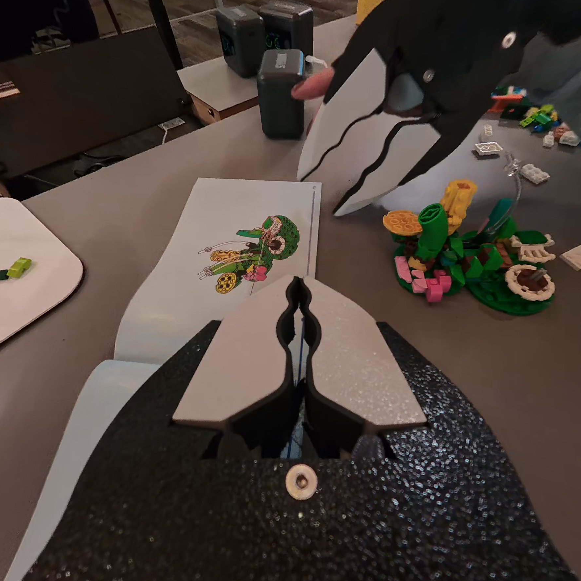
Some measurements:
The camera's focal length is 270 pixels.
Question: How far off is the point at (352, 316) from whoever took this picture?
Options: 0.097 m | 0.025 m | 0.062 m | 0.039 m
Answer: 0.097 m

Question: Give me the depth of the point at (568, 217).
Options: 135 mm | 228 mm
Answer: 228 mm

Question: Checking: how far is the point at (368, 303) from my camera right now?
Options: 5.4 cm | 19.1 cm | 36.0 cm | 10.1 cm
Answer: 19.1 cm

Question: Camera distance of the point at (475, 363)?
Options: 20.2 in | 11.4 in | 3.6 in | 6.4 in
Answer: 6.4 in

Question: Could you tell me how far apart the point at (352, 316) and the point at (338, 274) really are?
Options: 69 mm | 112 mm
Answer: 112 mm

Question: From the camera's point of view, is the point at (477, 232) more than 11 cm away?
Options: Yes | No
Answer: Yes

